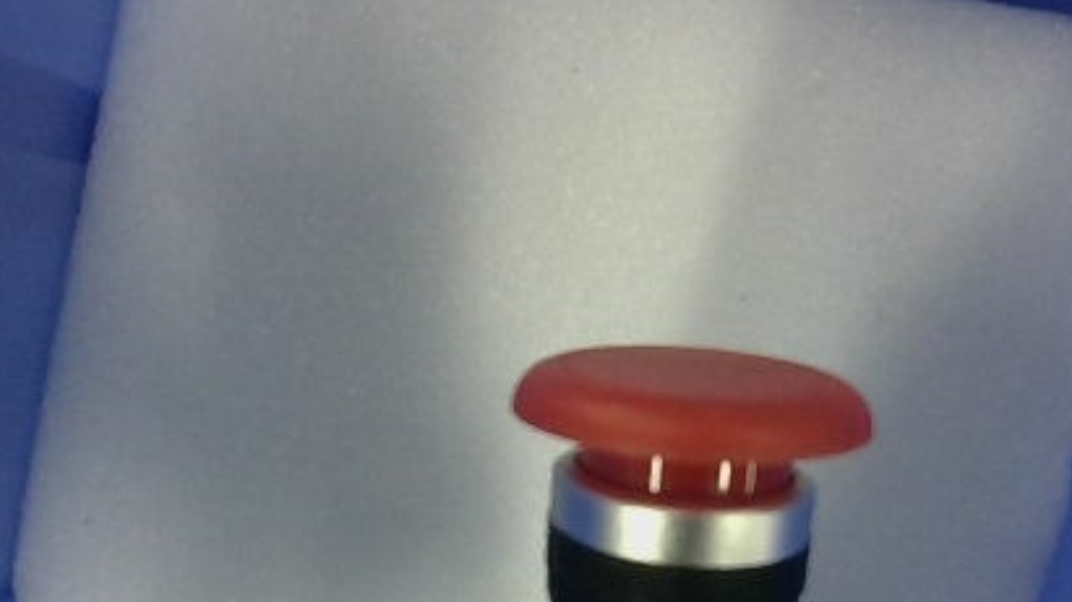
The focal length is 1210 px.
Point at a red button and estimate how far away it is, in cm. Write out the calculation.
Pixel: (671, 426)
Endpoints: (519, 416), (870, 434)
Apparent span = sqrt((870 - 519)**2 + (434 - 416)**2) = 351 px
True span ~ 4.0 cm
Depth = focal length * true span / apparent span = 1210 * 4.0 / 351 = 13.8 cm
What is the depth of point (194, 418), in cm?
20.1
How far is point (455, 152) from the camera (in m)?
0.20
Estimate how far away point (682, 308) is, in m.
0.20
